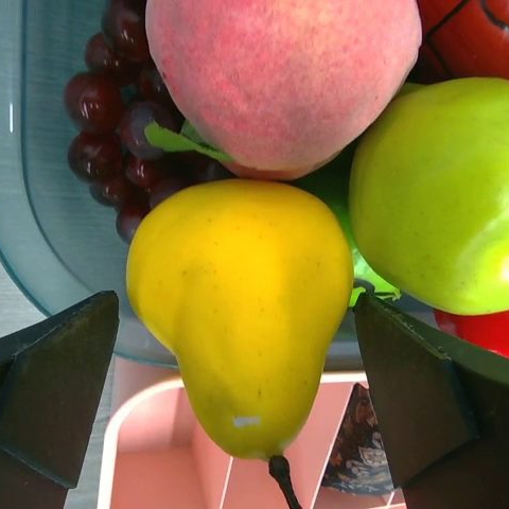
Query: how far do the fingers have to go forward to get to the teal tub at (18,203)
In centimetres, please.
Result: 1.4 cm
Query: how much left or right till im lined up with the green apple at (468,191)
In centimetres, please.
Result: right 6.0 cm
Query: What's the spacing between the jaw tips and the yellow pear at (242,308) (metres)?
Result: 0.041 m
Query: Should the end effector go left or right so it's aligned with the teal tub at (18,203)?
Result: left
